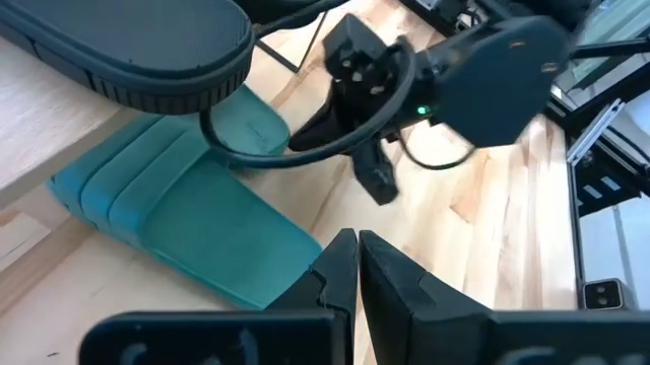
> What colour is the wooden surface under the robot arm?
Light tan
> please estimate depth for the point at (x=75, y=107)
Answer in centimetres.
It's 13.6 cm away.
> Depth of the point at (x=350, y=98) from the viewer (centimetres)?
It's roughly 28.1 cm from the lens.
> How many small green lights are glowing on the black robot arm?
There is one small green light glowing on the arm.
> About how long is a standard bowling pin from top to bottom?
A standard bowling pin is about 38 centimetres (15 inches) tall.
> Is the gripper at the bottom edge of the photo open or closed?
Closed
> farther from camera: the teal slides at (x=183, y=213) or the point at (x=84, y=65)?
The teal slides at (x=183, y=213) sits farther back.
